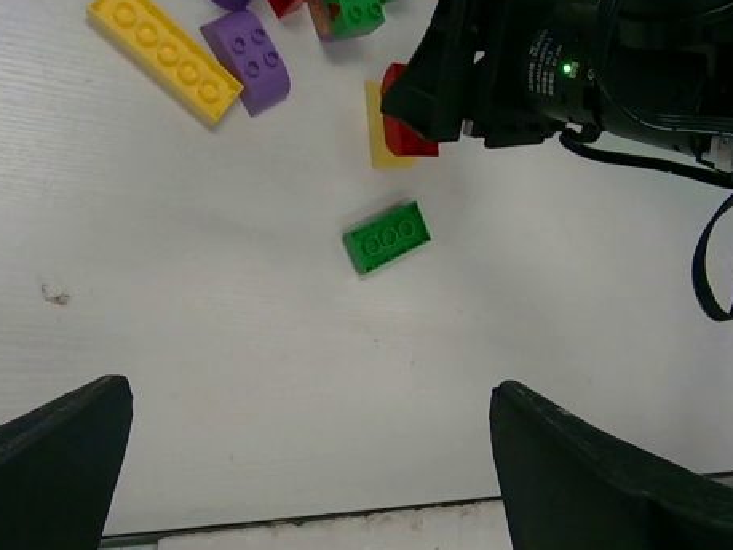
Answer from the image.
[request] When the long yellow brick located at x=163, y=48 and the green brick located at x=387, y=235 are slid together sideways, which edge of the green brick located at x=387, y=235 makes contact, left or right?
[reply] left
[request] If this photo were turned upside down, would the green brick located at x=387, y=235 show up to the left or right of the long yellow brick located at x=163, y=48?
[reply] left
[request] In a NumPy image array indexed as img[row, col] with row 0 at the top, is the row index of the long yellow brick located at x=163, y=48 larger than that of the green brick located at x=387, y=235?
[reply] no
